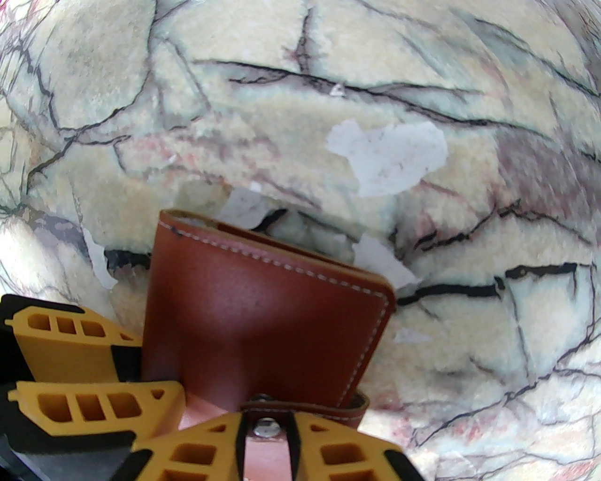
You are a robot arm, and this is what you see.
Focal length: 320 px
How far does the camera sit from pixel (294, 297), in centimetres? 8.2 centimetres
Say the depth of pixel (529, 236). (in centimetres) 7.4 centimetres
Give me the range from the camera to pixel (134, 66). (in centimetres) 10.4 centimetres
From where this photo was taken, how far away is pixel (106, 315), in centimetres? 12.7 centimetres
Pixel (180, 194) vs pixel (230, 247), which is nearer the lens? pixel (230, 247)
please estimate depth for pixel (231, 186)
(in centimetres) 10.0 centimetres
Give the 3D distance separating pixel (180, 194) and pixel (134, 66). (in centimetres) 6.0 centimetres
